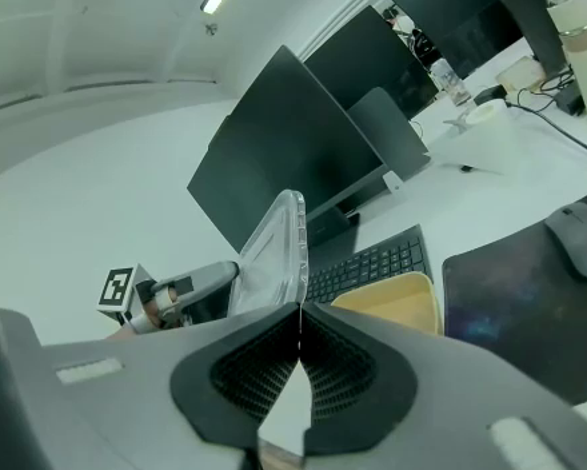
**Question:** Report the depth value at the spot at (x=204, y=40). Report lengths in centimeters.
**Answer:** 195.1 cm

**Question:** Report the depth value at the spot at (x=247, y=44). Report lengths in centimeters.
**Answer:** 218.4 cm

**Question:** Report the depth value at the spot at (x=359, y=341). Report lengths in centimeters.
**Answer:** 7.1 cm

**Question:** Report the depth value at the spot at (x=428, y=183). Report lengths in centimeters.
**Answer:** 39.8 cm

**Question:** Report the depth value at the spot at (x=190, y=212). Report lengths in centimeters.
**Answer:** 168.5 cm

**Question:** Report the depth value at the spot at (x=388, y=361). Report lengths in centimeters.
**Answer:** 5.7 cm

